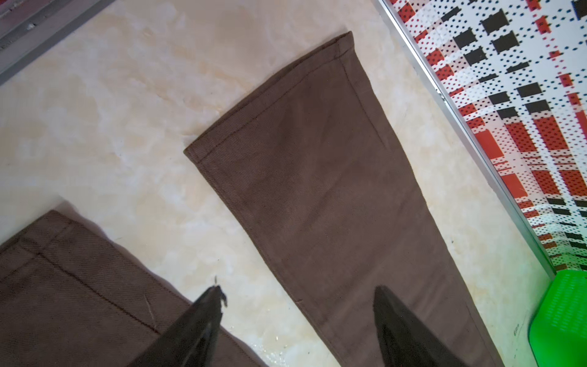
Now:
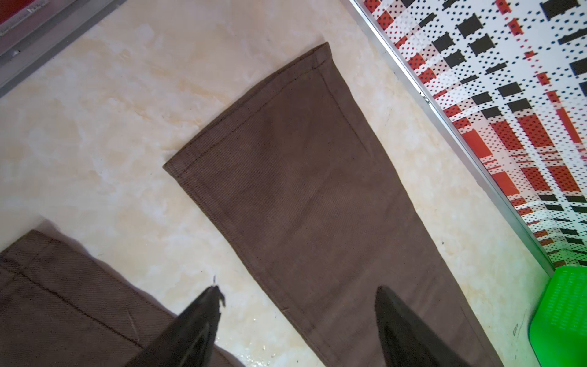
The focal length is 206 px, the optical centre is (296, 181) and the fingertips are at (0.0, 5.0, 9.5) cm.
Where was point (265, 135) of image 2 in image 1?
[285, 124]
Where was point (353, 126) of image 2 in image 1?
[372, 120]
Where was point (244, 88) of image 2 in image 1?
[266, 74]
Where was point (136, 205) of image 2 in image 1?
[155, 190]
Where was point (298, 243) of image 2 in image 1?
[314, 236]
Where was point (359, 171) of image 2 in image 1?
[376, 165]
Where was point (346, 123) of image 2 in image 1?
[365, 116]
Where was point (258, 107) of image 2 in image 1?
[279, 95]
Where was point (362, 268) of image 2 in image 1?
[374, 263]
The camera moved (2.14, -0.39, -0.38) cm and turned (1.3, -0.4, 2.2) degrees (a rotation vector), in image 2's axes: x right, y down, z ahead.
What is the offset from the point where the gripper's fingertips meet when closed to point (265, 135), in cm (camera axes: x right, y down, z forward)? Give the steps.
In image 1: (285, 124)
Lens distortion: small
Corrected for the turn = (285, 124) rotated by (-1.3, 0.4, -2.2) degrees = (284, 129)
Disparity in x = 284 - 265 = 19 px
Pixels from centre = 284 - 296 = -12 px
Depth = (focal length × move right - pixels from centre × move ahead) / disparity = (206 × 2.14 - (-12) × (-0.38)) / 19 = (440.84 - 4.56) / 19 = 436.28 / 19 = 23.0 cm
Right of the camera ≈ -3.4 cm
Down from the camera ≈ -4.8 cm
Offset = (right, down, depth) - fingertips = (-3.4, -4.8, 23.0) - (0.0, 5.0, 9.5) = (-3.4, -9.8, 13.5) cm
If I closed now, would that point be between the fingertips? no
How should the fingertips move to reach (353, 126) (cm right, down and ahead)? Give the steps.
In image 1: (372, 120)
Lens distortion: small
Corrected for the turn = (372, 120) rotated by (-1.3, 0.4, -2.2) degrees = (371, 122)
Disparity in x = 371 - 353 = 18 px
Pixels from centre = 371 - 296 = 75 px
Depth = (focal length × move right - pixels from centre × move ahead) / disparity = (206 × 2.14 - 75 × (-0.38)) / 18 = (440.84 - (-28.5)) / 18 = 469.34 / 18 = 26.1 cm
Right of the camera ≈ 7.2 cm
Down from the camera ≈ -6.5 cm
Offset = (right, down, depth) - fingertips = (7.2, -6.5, 26.1) - (0.0, 5.0, 9.5) = (7.2, -11.5, 16.6) cm
If I closed now, would that point be between the fingertips? no
